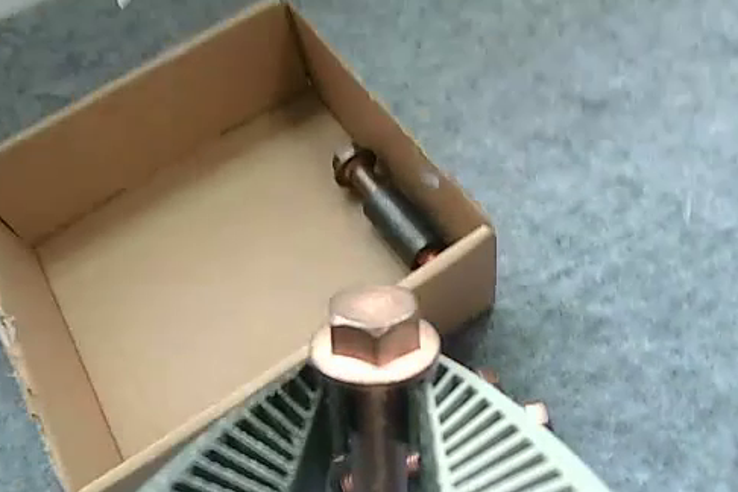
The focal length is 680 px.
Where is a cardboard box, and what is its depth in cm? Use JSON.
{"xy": [166, 234], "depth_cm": 30.5}
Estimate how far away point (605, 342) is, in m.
0.254
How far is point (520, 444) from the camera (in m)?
0.097
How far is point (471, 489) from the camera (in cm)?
9.0
